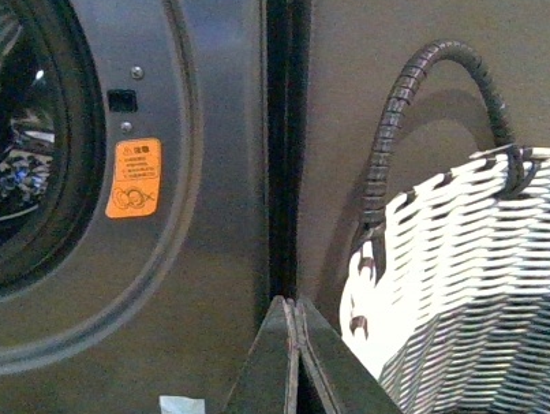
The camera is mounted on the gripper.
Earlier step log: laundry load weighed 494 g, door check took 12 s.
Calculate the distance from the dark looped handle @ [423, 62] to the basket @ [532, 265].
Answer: 20.5 cm
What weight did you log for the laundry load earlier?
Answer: The laundry load was logged at 494 g.
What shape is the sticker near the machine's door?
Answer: The orange sticker is roughly rectangular with rounded corners.
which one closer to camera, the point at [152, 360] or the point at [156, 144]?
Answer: the point at [156, 144]
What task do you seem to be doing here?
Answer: It looks like a laundry task involving the washing machine and the woven basket, though the exact step isn't clear.
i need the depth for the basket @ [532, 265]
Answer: 40.3 cm
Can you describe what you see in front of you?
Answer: On the left is the front of a grey machine with a round, dark-rimmed door and an orange label beside it. On the right is a white and grey woven basket with a dark wrapped handle, and a dark vertical gap runs between the two sides. The tip of your gripper shows at the bottom, with a small pale item near it.
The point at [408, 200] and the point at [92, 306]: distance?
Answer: 27.0 cm
